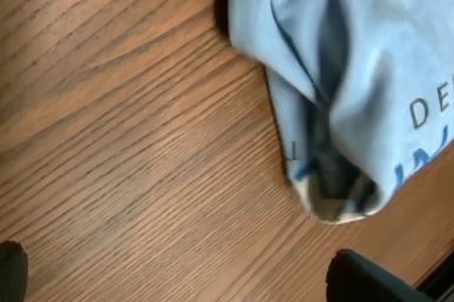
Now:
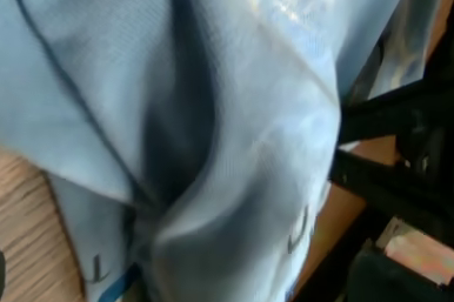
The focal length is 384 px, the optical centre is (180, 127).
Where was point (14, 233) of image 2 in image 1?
[250, 134]
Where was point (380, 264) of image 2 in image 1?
on the gripper
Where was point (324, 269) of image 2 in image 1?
out of view
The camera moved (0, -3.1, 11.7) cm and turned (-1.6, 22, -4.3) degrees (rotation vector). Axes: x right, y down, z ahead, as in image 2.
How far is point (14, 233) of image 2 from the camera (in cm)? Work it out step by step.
Same point in image 1: (250, 134)
Lens distortion: small
Corrected for the turn = (250, 134) rotated by (1.6, -22, 4.3) degrees = (101, 123)
Shift in y = 123 - 233 = -110 px
Pixels from centre = 123 - 127 = -4 px
Depth = (focal length * move down - pixels from centre * move ahead) / shift = (384 * (-3.1) - (-4) * 11.7) / (-110) = (-1190.4 - (-46.8)) / (-110) = -1143.6 / (-110) = 10.4 cm
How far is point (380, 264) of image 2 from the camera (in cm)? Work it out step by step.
Same point in image 1: it moves with the camera, so can't triangulate
Depth ~ 8.4 cm
